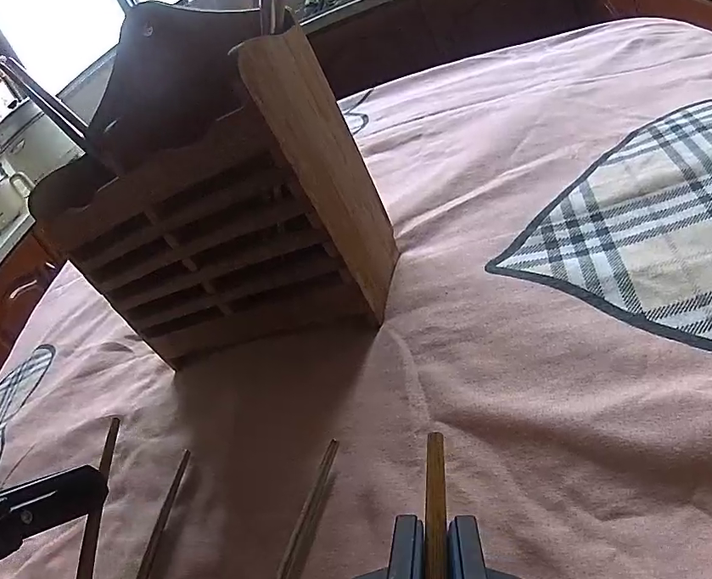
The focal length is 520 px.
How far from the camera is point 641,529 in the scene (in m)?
0.116

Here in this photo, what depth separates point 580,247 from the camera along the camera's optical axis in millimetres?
220

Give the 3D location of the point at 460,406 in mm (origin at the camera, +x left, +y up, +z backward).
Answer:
(-37, -42, -182)

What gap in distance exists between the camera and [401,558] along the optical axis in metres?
0.093

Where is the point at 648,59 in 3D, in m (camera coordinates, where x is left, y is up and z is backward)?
(-0.225, 0.202, -0.351)

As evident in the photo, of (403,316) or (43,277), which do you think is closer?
(403,316)

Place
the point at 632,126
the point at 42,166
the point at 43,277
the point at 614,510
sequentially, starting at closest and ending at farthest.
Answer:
the point at 614,510
the point at 632,126
the point at 43,277
the point at 42,166

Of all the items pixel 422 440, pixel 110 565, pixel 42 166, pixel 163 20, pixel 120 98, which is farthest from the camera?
pixel 42 166

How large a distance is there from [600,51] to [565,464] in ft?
1.324

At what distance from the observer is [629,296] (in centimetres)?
18.2

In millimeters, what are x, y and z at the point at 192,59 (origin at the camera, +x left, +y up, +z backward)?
(82, 115, -232)

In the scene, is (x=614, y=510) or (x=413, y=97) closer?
(x=614, y=510)

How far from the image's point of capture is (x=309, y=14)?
1366 mm

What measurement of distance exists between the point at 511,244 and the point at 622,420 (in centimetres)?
11.7

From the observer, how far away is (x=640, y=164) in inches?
9.64

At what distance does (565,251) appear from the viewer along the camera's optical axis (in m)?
0.223

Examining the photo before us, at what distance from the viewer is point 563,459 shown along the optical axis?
14.5cm

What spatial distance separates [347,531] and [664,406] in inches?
4.45

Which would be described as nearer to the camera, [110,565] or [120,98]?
[110,565]

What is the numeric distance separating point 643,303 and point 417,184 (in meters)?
0.179

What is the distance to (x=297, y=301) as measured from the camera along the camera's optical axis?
0.245 meters

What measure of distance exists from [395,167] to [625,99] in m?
0.169

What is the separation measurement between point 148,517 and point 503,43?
127.0cm
